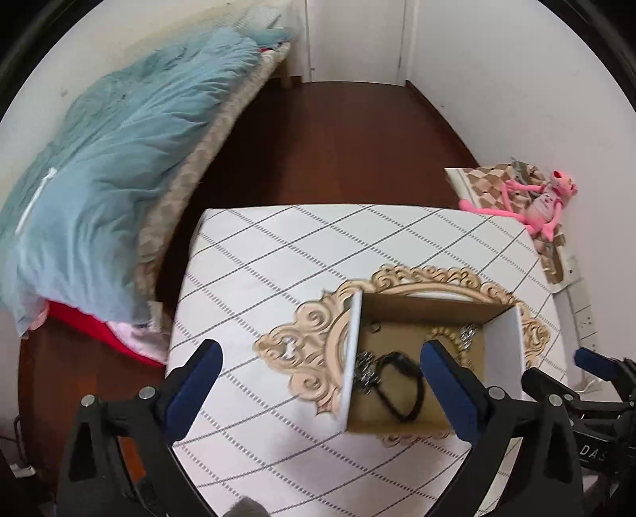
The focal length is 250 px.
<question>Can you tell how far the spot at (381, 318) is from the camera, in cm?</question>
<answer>25.5</answer>
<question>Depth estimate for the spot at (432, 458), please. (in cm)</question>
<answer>18.4</answer>
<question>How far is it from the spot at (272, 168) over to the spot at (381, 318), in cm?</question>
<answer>102.5</answer>
